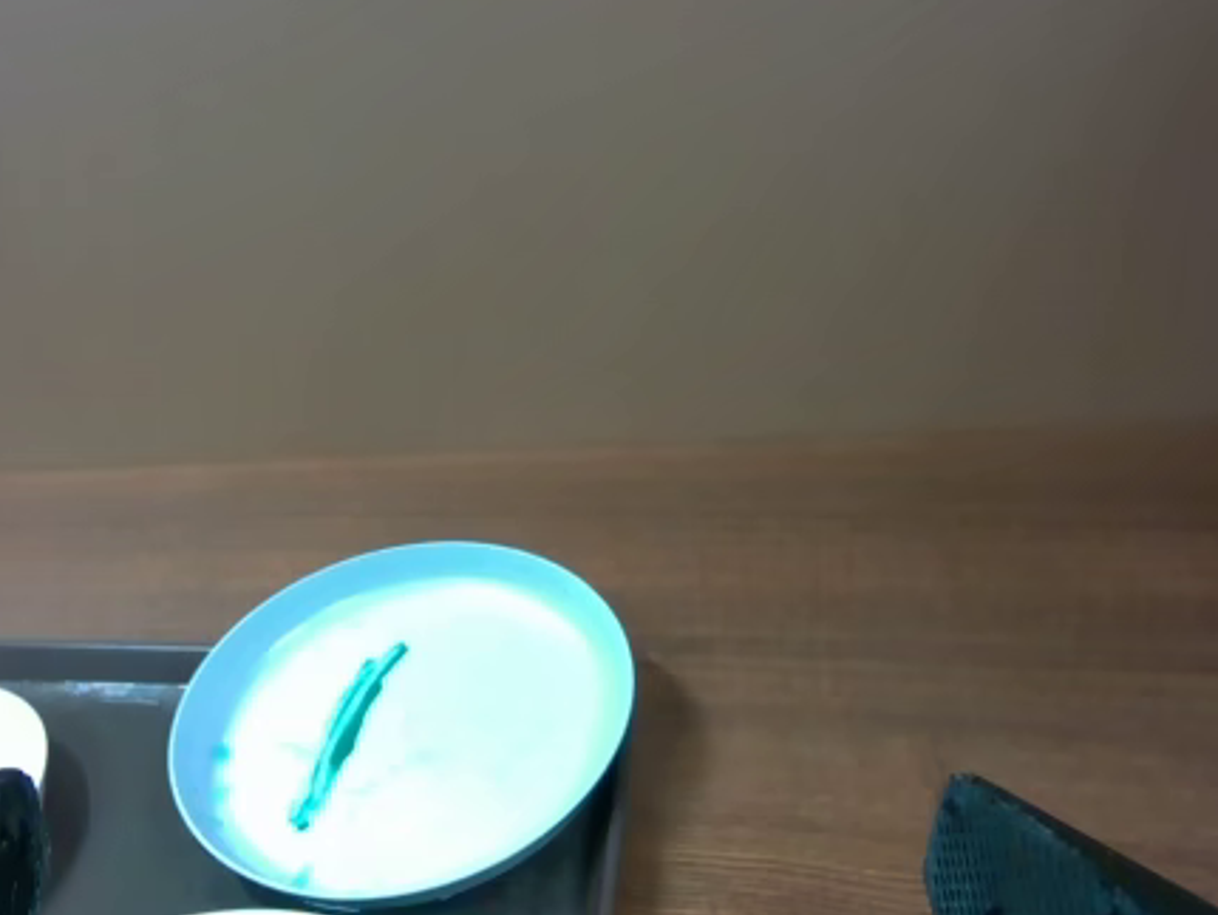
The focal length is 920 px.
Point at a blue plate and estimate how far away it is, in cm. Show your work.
Position in the image: (397, 735)
Endpoints: (193, 829), (616, 618)
Span in pixels = √((616 − 193)² + (829 − 618)²) = 473 px
Physical span ≈ 17.8 cm
Distance from the camera = focal length × physical span / span in pixels = 920 × 17.8 / 473 = 34.6 cm
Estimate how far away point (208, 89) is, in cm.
56.9
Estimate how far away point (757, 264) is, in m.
0.559
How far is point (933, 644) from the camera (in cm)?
39.7
